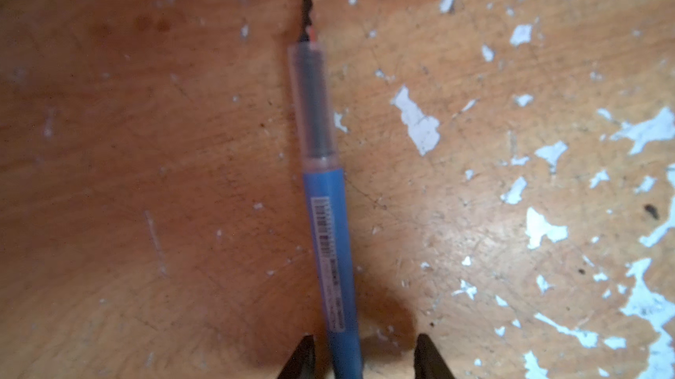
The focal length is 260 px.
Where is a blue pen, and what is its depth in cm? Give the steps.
Pixel: (323, 170)
Opposite edges: (306, 197), (345, 192)
Span in pixels = √((345 - 306)² + (197 - 192)²) = 39 px
Real span ≈ 1.2 cm
Distance = focal length · real span / span in pixels = 260 · 1.2 / 39 = 8.0 cm
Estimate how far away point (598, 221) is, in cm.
9.2
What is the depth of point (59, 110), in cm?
7.8
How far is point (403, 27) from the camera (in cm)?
7.6
